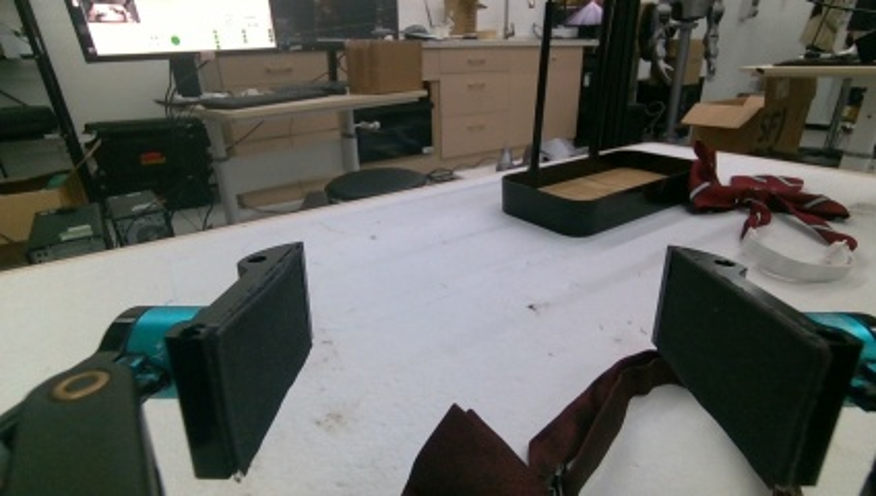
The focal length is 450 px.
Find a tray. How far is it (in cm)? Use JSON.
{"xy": [637, 191], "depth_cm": 36.9}
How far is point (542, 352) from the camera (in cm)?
22.0
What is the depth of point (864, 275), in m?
0.28
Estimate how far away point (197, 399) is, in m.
0.07
